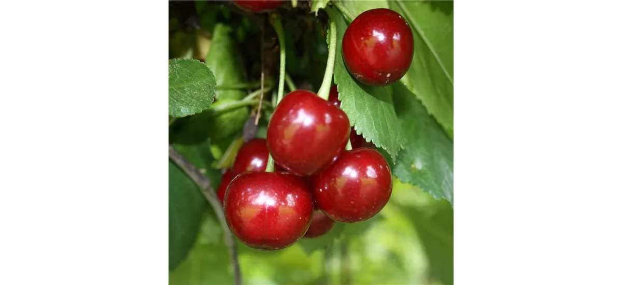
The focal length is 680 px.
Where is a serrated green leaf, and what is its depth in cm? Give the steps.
Location: (366, 104)
Endpoints: (333, 8), (395, 160)
Apparent span = √((395 - 333)² + (160 - 8)²) = 164 px
Physical span ≈ 4.1 cm
Depth = focal length · physical span / apparent span = 680 · 4.1 / 164 = 17.0 cm
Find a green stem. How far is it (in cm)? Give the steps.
Location: (280, 73)
Endpoints: (273, 171), (279, 15)
Apparent span = √((279 - 273)² + (171 - 15)²) = 156 px
Physical span ≈ 4.2 cm
Depth = focal length · physical span / apparent span = 680 · 4.2 / 156 = 18.3 cm
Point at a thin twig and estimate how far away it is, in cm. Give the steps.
Location: (262, 81)
Endpoints: (258, 123), (264, 28)
Apparent span = √((264 - 258)² + (123 - 28)²) = 95 px
Physical span ≈ 2.7 cm
Depth = focal length · physical span / apparent span = 680 · 2.7 / 95 = 19.3 cm
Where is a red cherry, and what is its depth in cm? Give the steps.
Location: (268, 209)
Endpoints: (224, 204), (312, 214)
Apparent span = √((312 - 224)² + (214 - 204)²) = 89 px
Physical span ≈ 2.0 cm
Depth = focal length · physical span / apparent span = 680 · 2.0 / 89 = 15.3 cm
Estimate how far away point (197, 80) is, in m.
0.164
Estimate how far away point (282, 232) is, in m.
0.156
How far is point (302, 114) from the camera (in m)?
0.147
